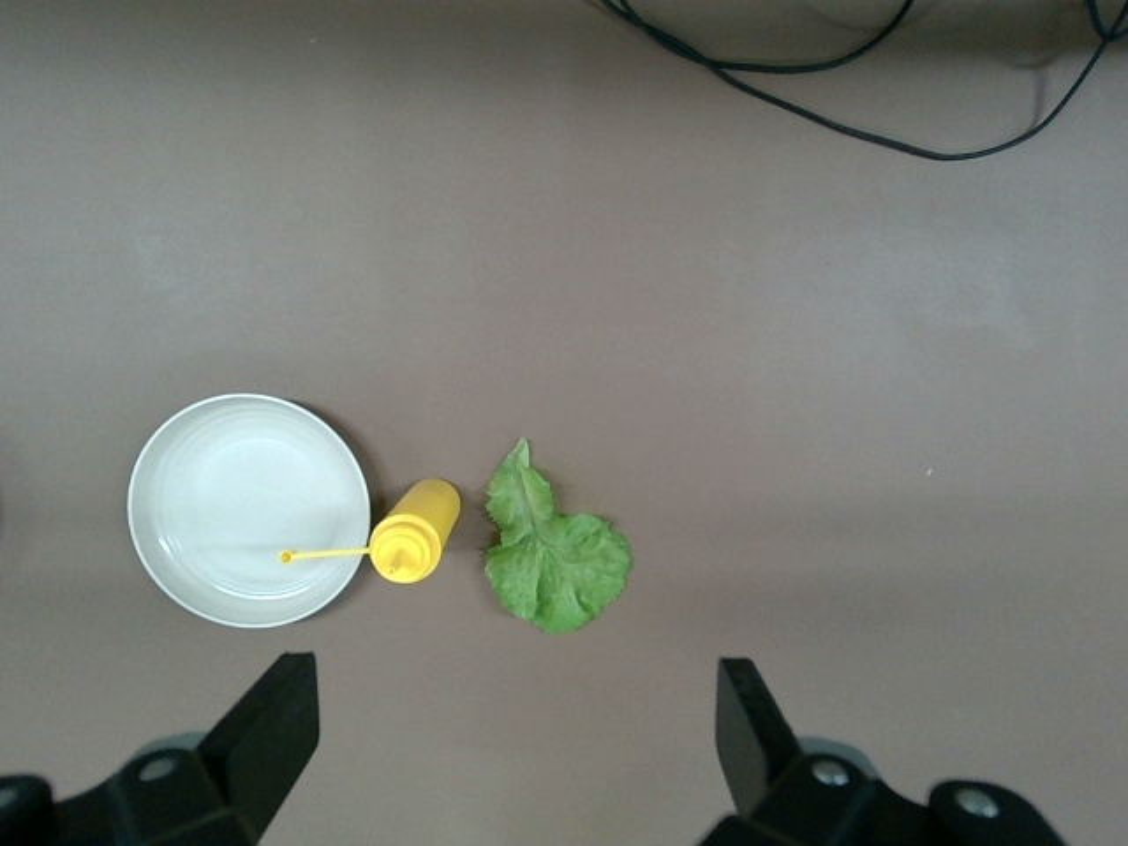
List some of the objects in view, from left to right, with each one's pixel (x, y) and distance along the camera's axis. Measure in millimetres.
1. white plate: [228, 483]; 579 mm
2. yellow squeeze bottle: [406, 547]; 444 mm
3. green lettuce leaf: [556, 571]; 591 mm

